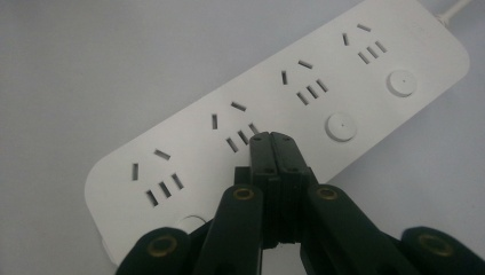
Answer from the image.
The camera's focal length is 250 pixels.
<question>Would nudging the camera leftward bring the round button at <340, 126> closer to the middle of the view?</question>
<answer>No.</answer>
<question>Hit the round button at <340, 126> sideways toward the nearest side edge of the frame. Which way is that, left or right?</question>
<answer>Right.</answer>
